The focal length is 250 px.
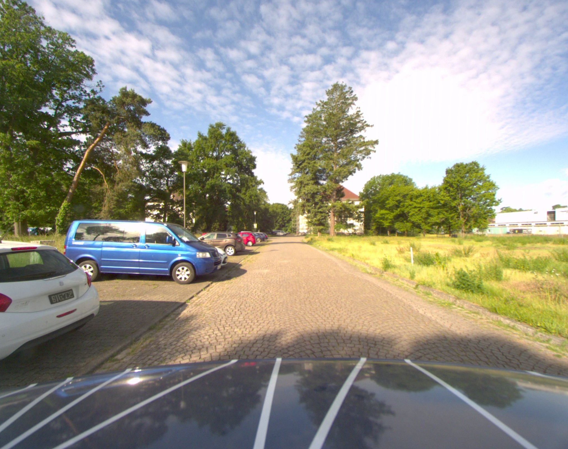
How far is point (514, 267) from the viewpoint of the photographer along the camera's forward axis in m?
9.05

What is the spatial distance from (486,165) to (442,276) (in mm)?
38845

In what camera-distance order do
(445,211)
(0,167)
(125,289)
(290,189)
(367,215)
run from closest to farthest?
1. (125,289)
2. (0,167)
3. (445,211)
4. (290,189)
5. (367,215)

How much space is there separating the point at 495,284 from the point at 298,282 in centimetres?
540

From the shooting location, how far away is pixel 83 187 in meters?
31.3

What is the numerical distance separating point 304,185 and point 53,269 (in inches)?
1815

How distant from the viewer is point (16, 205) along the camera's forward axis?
26992 mm

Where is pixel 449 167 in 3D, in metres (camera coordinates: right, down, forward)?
(25.18, -8.53, 38.90)

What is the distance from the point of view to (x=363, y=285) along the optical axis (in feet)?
25.5

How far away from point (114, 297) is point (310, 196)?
42.3 meters

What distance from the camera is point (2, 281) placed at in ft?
9.21

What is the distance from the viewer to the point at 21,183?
26987 millimetres

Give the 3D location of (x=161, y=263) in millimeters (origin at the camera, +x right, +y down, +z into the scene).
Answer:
(-3706, 1190, 7485)

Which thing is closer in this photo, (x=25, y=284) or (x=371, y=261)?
(x=25, y=284)

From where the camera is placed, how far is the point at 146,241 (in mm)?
7850

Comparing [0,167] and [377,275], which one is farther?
[0,167]

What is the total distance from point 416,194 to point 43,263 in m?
54.1

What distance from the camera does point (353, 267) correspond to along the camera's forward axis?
39.9 ft

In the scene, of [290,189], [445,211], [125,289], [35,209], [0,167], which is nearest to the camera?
[125,289]

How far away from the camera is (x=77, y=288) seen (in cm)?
360

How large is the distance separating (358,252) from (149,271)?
13.7m

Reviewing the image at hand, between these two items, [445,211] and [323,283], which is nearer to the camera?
[323,283]

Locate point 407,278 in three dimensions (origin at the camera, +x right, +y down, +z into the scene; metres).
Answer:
(3.99, 1.77, 8.11)
